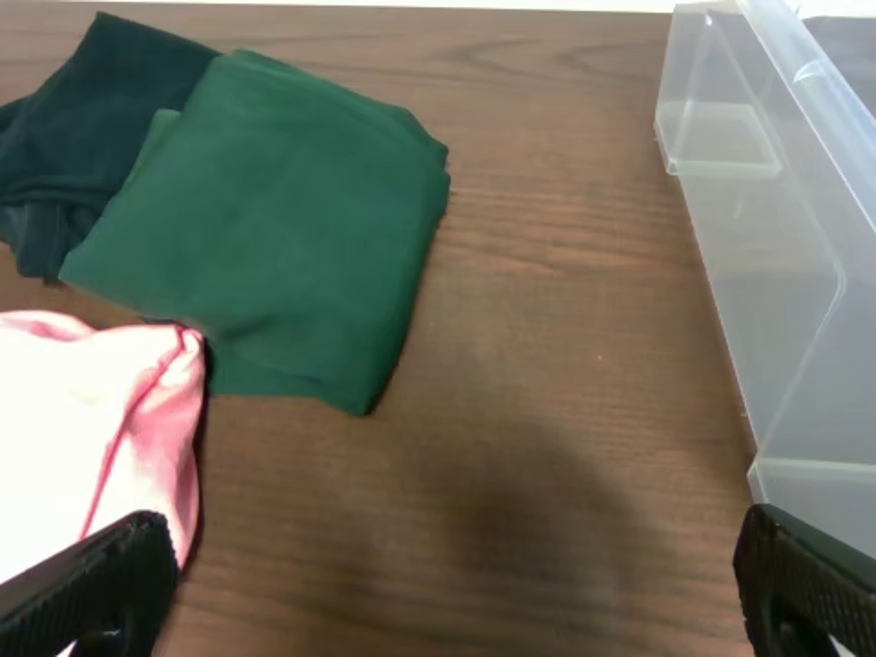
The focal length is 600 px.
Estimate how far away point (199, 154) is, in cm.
24.3
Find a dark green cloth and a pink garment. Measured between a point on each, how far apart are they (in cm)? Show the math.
Dark green cloth: at (260, 239), depth ~ 23.8 cm
Pink garment: at (24, 411), depth ~ 20.1 cm
Difference across the image ~ 9.5 cm
Depth difference = 23.8 - 20.1 = 3.7 cm
Total distance = sqrt(difference across the image**2 + depth difference**2) = sqrt(9.5**2 + 3.7**2) = 10.2 cm
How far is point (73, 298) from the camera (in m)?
0.30
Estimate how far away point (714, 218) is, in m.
0.28
